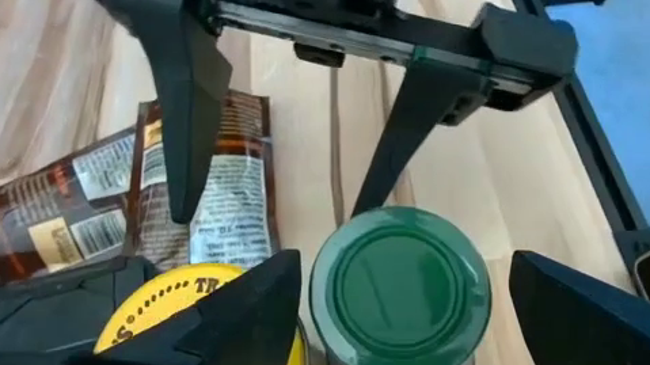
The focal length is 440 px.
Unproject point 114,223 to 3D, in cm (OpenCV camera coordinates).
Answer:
(-10.6, 2.1, 22.9)

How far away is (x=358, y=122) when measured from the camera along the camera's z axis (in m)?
0.26

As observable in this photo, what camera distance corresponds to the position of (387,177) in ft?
0.52

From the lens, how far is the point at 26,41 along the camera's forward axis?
32.4 cm

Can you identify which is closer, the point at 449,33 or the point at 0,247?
the point at 449,33

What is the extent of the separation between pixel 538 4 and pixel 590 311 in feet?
0.99

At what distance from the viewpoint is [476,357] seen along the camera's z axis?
0.19 meters

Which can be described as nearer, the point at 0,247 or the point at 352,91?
the point at 0,247

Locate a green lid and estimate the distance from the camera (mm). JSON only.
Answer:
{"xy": [398, 289], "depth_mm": 93}

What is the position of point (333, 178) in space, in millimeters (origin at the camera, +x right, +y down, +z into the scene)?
(5, -2, 244)

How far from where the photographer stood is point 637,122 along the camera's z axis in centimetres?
109.6

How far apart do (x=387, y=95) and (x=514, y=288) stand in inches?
7.51

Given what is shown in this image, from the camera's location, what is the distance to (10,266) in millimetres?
214

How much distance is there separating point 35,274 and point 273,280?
18.4 centimetres

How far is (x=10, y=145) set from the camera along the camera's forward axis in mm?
277

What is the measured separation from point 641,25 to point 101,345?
1.61m

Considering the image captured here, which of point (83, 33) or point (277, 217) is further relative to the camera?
point (83, 33)

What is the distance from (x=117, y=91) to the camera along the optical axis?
29.2 cm
